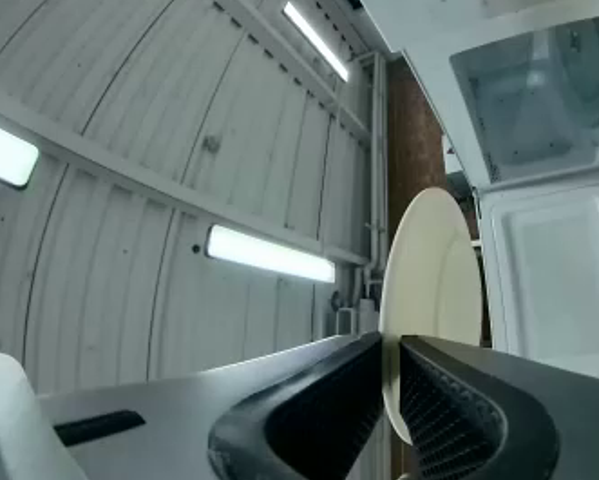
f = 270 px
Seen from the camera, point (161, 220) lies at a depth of 1.9 m.
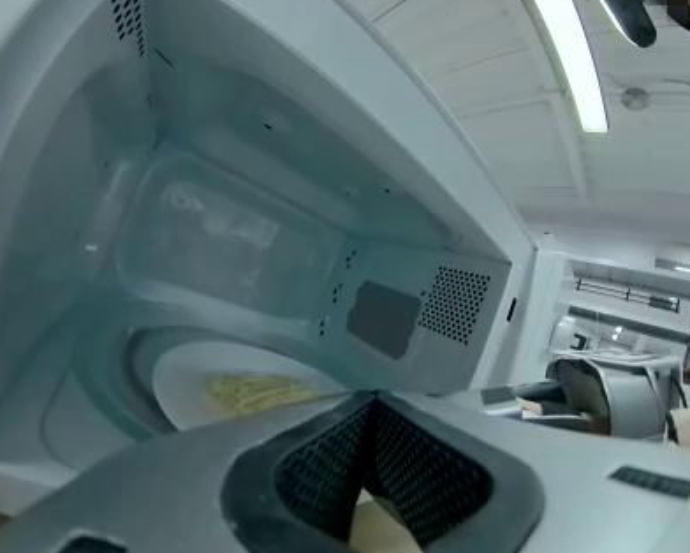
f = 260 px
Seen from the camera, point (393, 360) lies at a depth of 0.3 m.
